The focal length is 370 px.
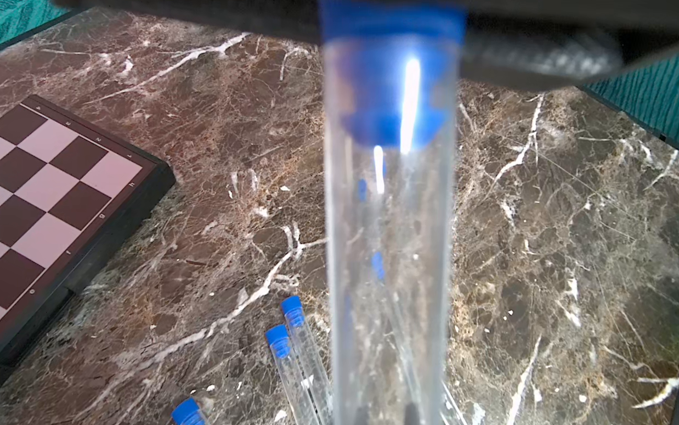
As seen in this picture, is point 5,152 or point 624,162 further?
point 624,162

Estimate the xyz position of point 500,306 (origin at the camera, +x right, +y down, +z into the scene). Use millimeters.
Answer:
(146, 79, 320)

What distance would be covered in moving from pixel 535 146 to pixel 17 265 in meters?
0.485

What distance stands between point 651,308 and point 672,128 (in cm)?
28.8

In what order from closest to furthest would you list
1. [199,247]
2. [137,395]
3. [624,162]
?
[137,395], [199,247], [624,162]

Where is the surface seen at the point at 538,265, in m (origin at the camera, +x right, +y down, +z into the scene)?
(0.194, 0.048, 0.339)

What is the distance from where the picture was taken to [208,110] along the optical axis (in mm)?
406

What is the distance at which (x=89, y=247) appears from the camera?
0.303 meters

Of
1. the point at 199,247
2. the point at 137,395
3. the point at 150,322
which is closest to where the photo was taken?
the point at 137,395

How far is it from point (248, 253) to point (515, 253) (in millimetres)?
250

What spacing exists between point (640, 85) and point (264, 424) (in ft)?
1.916

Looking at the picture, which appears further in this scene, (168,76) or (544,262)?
(168,76)

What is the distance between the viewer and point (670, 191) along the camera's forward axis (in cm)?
38.7

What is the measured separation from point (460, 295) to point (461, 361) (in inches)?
2.07

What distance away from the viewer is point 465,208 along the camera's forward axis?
1.196 ft

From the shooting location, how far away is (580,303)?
0.323 metres

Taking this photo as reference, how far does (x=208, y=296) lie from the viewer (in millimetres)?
315

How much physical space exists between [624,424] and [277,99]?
0.432 m

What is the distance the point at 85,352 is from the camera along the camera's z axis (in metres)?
0.293

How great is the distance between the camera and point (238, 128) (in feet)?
1.302

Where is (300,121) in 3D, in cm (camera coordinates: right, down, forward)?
(-3.9, -9.3, 40.6)

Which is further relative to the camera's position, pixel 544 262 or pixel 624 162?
pixel 624 162

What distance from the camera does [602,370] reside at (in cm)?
29.7
